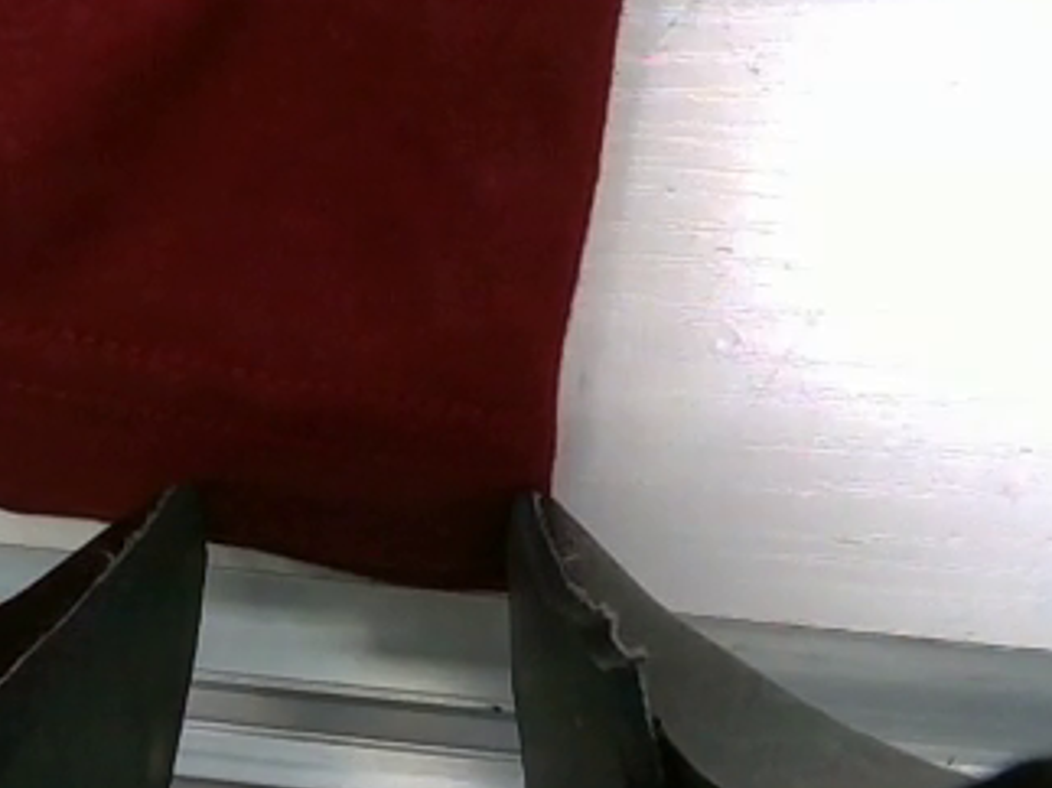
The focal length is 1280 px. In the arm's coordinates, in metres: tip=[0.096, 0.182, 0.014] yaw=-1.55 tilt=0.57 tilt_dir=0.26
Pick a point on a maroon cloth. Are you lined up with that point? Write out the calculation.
Maroon cloth: pixel (135, 138)
Where the gripper would land: (357, 522)
Offset right in the picture: about -0.024 m
Offset up in the picture: about 0.045 m
Picture right, in the arm's axes = (cos(yaw), sin(yaw)) = (cos(-1.55), sin(-1.55)) = (0.021, -1.000)
Picture up, in the arm's axes = (-sin(yaw), cos(yaw)) = (1.000, 0.021)
Move = offset right * picture right + offset up * picture up = -0.024 * (0.021, -1.000) + 0.045 * (1.000, 0.021) = (0.044, 0.025) m
Goal = tip + move = (0.096, 0.182) + (0.044, 0.025) = (0.140, 0.207) m
Distance to move = sqrt(0.044^2 + 0.025^2) = 0.051 m
Lined up (within 0.02 m)? 0.051 >= 0.02, so no
